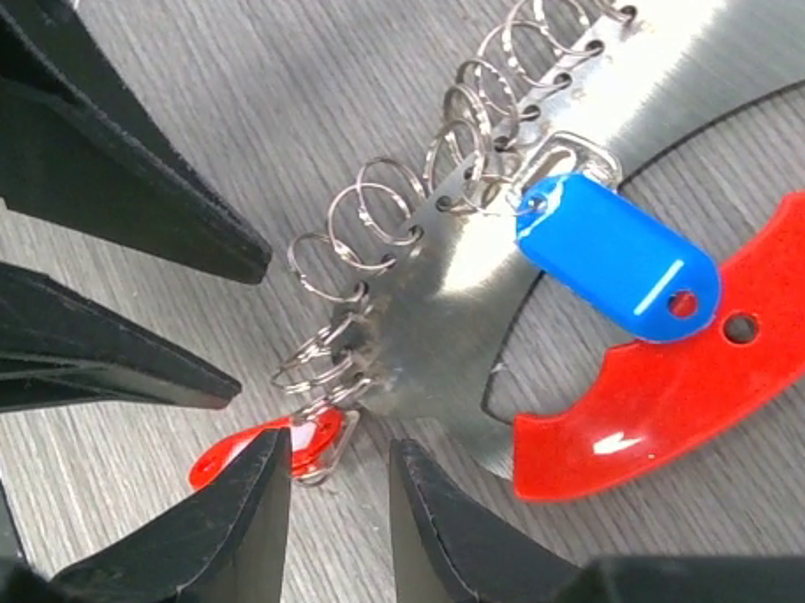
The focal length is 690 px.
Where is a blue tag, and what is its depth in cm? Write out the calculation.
Position in the image: (636, 270)
Endpoints: (523, 197), (710, 320)
Span in pixels = sqrt((710 - 523)^2 + (320 - 197)^2) = 224 px
Physical span: about 4.9 cm
Distance = focal length * physical span / span in pixels = 690 * 4.9 / 224 = 15.1 cm
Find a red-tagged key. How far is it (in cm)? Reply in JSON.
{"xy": [319, 438], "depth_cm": 17.6}
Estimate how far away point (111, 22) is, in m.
0.237
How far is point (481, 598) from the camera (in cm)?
6.3
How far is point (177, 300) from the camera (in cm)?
21.5
